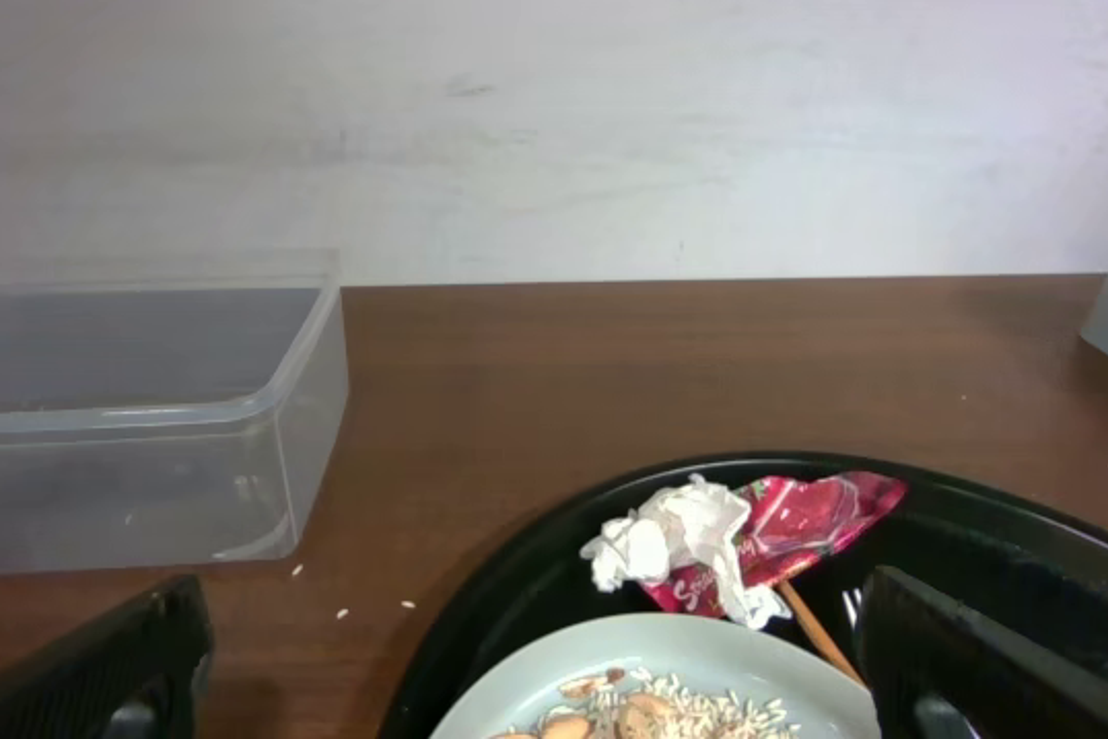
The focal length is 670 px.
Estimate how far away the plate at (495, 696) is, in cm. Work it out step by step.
Actual size: about 13.4 cm
Edge pixels: (482, 676), (845, 676)
Apparent size = 845 - 482 = 363 px
Distance = focal length * actual size / apparent size = 670 * 13.4 / 363 = 24.7 cm
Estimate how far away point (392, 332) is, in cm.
53.9
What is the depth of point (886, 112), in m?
0.556
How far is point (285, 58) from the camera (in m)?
0.528
